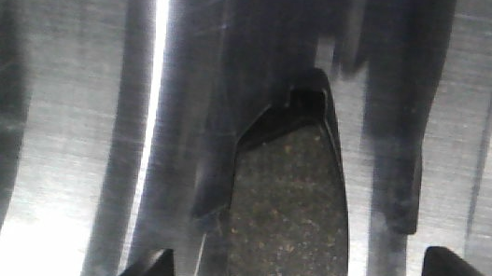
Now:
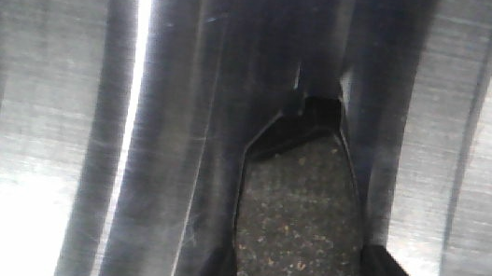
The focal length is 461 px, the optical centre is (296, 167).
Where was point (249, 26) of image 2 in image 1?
[268, 28]
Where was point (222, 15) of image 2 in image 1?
[243, 18]
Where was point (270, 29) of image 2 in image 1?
[287, 30]
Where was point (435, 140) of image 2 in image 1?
[445, 130]
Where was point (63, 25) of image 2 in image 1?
[98, 33]
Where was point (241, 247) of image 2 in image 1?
moved
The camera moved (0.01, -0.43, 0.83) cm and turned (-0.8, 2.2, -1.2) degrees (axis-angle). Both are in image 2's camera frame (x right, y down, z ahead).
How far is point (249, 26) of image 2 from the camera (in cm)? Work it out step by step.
In image 1: (268, 28)
Lens distortion: small
Without the rotation = (268, 28) rotated by (0.8, -2.2, 1.2) degrees = (253, 20)
Parallax in y = 20 − 26 = -6 px, too small to triangulate
Depth ≈ 11.4 cm
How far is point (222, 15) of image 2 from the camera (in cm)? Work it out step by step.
In image 1: (243, 18)
Lens distortion: small
Without the rotation = (243, 18) rotated by (0.8, -2.2, 1.2) degrees = (228, 9)
Parallax in x = 228 − 222 = 6 px, too small to triangulate
Depth ≈ 11.3 cm
